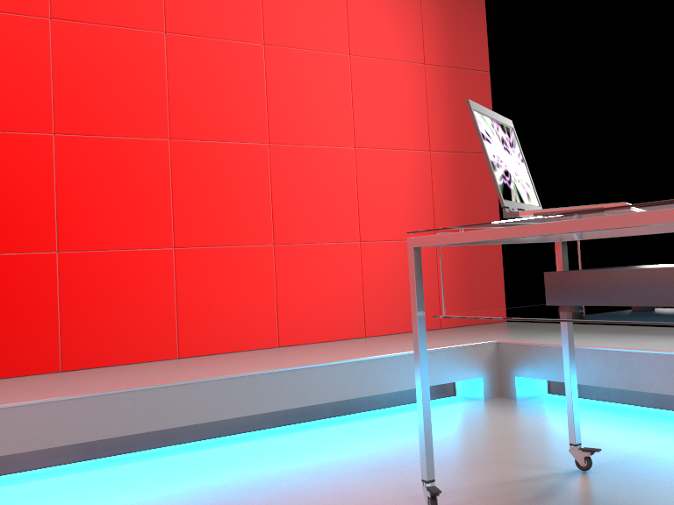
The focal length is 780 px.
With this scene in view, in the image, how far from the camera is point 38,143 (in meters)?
3.30

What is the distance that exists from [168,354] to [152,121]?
105 centimetres

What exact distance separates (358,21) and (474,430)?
2.33 m

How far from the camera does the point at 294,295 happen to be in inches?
152

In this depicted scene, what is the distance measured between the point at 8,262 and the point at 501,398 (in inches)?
85.0

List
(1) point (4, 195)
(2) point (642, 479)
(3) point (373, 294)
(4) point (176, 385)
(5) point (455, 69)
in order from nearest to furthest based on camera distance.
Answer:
1. (2) point (642, 479)
2. (4) point (176, 385)
3. (1) point (4, 195)
4. (3) point (373, 294)
5. (5) point (455, 69)

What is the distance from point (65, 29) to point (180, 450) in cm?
186

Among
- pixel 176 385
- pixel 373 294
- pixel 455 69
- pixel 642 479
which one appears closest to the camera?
pixel 642 479

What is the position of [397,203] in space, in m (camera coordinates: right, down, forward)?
(0.33, -0.27, 4.22)

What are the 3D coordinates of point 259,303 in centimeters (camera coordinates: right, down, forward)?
(-37, 25, 378)

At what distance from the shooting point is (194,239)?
11.9ft

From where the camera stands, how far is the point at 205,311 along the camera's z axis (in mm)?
3637

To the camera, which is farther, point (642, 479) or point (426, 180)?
point (426, 180)

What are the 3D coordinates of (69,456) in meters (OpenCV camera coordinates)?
(-0.91, 0.70, 2.74)

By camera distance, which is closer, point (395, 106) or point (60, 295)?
point (60, 295)

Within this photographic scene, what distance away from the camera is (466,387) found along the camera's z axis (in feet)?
11.6

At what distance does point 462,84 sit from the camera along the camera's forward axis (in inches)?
177

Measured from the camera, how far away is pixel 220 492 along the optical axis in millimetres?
2239

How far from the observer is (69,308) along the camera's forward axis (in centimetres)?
334

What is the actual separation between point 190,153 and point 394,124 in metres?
1.19

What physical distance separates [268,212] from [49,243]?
1.02 m

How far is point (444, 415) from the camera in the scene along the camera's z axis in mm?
3151

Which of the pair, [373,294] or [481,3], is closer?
[373,294]
